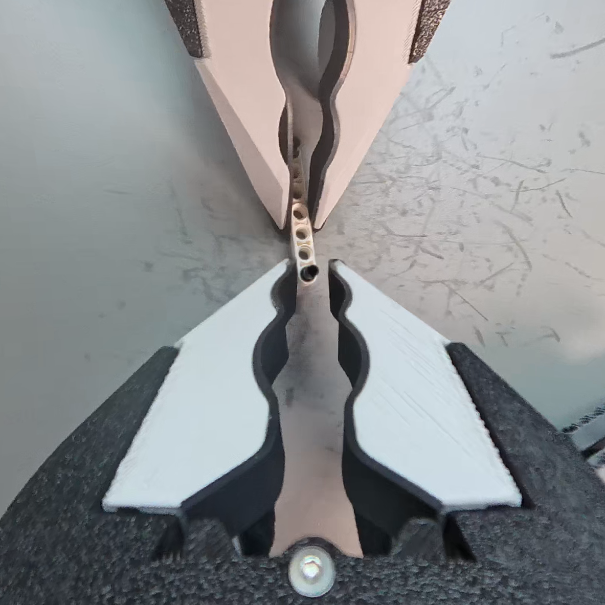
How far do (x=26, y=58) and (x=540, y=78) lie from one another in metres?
0.218

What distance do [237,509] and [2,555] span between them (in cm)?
3.2

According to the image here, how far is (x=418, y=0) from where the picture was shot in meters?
0.115

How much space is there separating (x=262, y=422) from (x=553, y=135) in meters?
0.199

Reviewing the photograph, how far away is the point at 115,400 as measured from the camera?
0.268 ft

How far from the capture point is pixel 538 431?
0.073 metres

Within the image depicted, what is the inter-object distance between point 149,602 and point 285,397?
11.1cm

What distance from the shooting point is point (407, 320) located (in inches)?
4.05

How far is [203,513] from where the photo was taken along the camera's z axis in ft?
0.209

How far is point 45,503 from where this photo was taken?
64 mm

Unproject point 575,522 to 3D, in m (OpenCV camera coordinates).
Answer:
(0.041, 0.033, 0.059)

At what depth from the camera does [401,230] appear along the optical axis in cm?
17.4

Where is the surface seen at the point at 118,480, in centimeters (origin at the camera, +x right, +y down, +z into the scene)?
(-2.9, 2.9, 6.7)

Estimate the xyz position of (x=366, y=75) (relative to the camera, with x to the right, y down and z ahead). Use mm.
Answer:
(20, -69, 125)

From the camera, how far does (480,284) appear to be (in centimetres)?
17.8

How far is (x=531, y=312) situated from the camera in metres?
0.181
